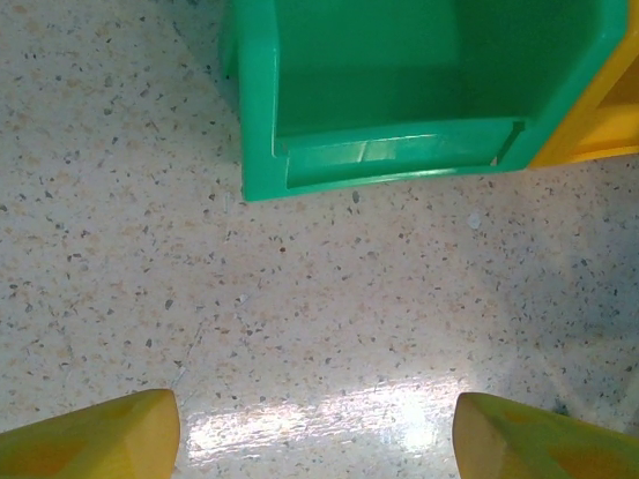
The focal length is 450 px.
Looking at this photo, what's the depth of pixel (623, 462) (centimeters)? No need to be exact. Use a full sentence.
The estimated depth of pixel (623, 462) from the camera is 6 cm.

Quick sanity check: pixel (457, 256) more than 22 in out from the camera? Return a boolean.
false

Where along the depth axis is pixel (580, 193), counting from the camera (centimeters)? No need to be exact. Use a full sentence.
In this image, the depth of pixel (580, 193) is roughly 24 cm.

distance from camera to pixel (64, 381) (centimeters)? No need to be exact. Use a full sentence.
Pixel (64, 381) is at a depth of 18 cm.

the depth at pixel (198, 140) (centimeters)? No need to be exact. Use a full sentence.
Pixel (198, 140) is at a depth of 19 cm.

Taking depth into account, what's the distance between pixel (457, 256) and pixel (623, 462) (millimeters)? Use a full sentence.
Taking depth into account, pixel (457, 256) and pixel (623, 462) are 164 mm apart.

